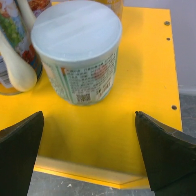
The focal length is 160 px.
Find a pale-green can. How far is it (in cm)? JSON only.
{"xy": [78, 53], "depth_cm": 10.4}
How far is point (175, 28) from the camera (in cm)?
38.1
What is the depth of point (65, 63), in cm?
10.4
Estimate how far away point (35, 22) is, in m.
0.118
